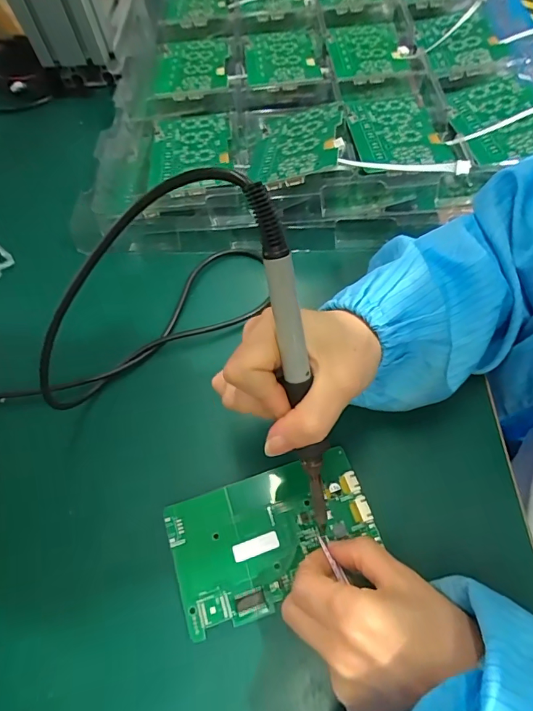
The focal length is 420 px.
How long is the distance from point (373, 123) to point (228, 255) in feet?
0.666

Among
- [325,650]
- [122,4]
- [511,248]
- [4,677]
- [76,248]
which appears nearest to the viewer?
[325,650]

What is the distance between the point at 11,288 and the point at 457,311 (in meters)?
0.385

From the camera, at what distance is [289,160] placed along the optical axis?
371mm

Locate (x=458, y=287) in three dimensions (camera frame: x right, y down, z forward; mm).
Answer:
(129, -46, 285)

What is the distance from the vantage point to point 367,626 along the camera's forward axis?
201 millimetres

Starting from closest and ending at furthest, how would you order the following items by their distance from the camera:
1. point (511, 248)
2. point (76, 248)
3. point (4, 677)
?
point (4, 677), point (511, 248), point (76, 248)

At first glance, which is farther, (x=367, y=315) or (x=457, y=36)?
(x=457, y=36)

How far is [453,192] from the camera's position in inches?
15.73

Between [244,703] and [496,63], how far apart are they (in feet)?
1.989

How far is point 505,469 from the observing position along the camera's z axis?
1.045ft

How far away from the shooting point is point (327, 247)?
0.397 metres

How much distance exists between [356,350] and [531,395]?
0.481ft

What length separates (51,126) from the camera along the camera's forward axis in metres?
0.523

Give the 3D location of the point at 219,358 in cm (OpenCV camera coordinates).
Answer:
(-4.0, 0.2, 36.4)

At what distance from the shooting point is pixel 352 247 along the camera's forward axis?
1.305 feet

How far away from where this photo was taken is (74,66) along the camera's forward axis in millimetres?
515

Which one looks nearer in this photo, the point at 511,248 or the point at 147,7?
the point at 511,248

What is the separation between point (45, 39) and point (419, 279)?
0.523m

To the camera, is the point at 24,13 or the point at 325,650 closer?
the point at 325,650

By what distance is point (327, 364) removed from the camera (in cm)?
21.7

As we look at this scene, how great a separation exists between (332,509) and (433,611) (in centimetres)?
8.6

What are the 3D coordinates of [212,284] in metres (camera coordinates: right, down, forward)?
(-0.050, -0.066, 0.394)
